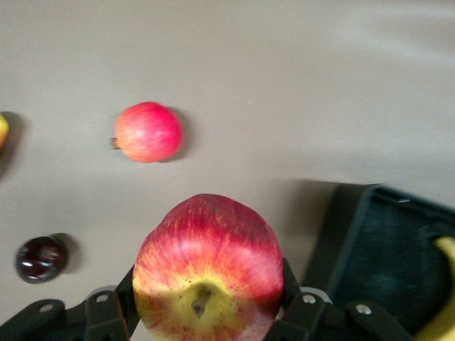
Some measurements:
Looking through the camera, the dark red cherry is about 34.8 cm away.
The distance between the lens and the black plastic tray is 38.5 cm.
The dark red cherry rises 4.9 cm from the work surface.
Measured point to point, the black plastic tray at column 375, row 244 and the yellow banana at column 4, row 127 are 52.6 cm apart.
